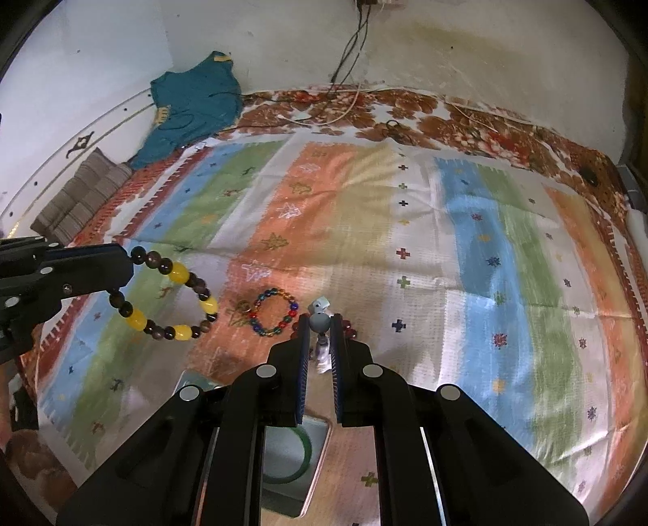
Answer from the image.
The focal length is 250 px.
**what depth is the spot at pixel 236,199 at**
43.8 centimeters

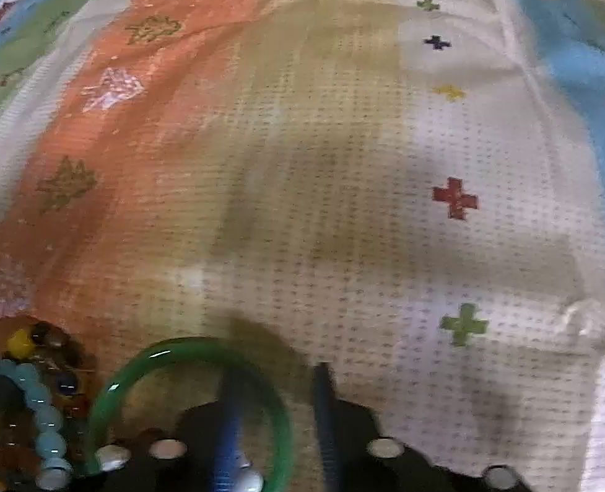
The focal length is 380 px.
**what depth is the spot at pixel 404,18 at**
20.7 centimeters

